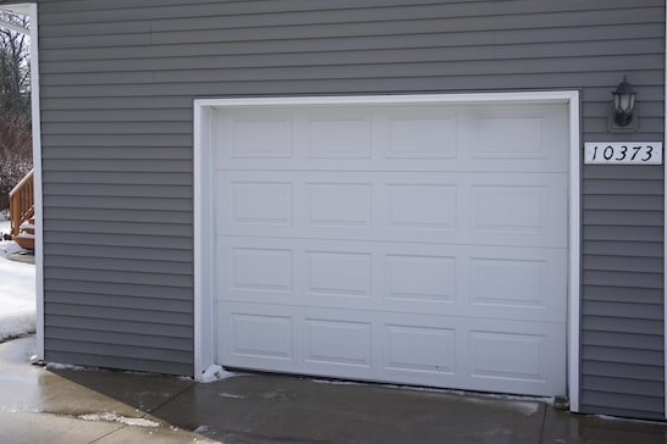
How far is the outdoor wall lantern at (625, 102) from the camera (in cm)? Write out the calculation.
Endpoints: (624, 76), (624, 129)
Physical span: about 31.1 cm
Span in pixels = 129 - 76 = 53 px
Focal length: about 790 px
Distance from the camera = focal length * physical span / span in pixels = 790 * 31.1 / 53 = 463.6 cm
